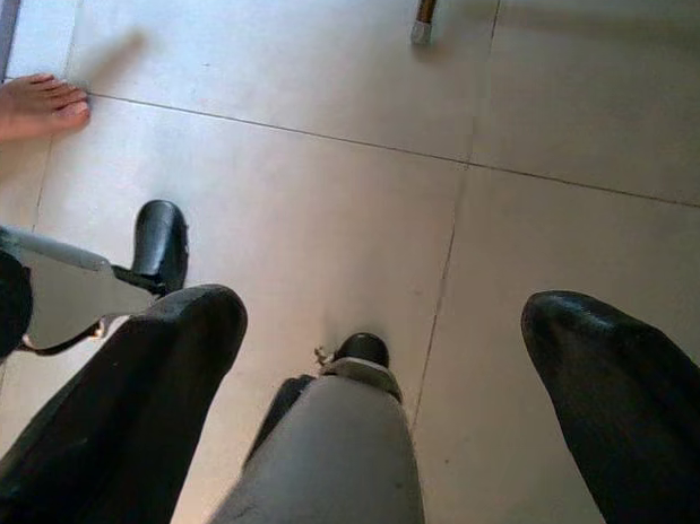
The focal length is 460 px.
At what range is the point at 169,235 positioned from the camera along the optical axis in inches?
22.97

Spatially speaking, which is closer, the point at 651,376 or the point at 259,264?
the point at 651,376

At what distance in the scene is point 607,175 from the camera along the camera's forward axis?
56.8 centimetres

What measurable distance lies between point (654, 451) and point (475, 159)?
551 mm

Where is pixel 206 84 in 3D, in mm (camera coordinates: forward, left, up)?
(605, 194, 241)

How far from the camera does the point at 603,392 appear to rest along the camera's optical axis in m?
0.075

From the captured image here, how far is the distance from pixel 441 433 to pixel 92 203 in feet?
1.856

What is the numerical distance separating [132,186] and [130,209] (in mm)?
31

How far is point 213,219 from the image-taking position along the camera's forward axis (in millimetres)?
609

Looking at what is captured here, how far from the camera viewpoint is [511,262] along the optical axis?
0.578 metres

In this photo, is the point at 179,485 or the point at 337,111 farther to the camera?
the point at 337,111

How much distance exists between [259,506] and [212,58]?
0.614 m

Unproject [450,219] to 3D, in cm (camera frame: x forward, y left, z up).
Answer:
(58.2, -12.8, 5.4)

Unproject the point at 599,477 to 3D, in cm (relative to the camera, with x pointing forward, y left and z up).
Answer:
(7.7, -4.2, -3.6)

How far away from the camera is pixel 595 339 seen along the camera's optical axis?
78 mm

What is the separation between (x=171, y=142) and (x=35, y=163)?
0.654 feet

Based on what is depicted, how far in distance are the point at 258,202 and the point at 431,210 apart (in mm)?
228

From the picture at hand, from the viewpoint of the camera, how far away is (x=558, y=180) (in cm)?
57.3

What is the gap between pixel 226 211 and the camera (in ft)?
1.993

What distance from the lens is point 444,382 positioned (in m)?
0.587
